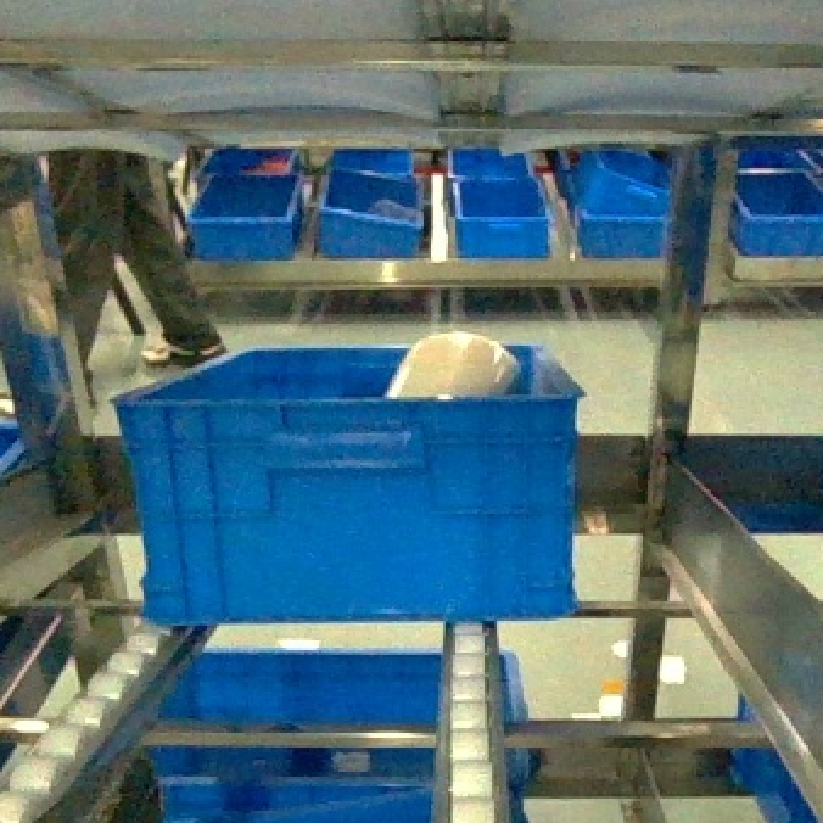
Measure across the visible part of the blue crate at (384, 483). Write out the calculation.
Real size ≈ 29.9 cm
Opposite edges: (138, 487), (574, 481)
Size in pixels = √((574 − 138)² + (487 − 481)²) = 436 px
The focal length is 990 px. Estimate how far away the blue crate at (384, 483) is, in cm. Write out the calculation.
Distance = focal length × real size ÷ size in pixels = 990 × 29.9 ÷ 436 = 67.9 cm
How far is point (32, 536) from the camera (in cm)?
98.2
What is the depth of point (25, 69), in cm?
47.0
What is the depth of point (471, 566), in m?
0.70
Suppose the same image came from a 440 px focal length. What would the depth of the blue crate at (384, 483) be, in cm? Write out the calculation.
Distance = focal length × real size ÷ size in pixels = 440 × 29.9 ÷ 436 = 30.2 cm
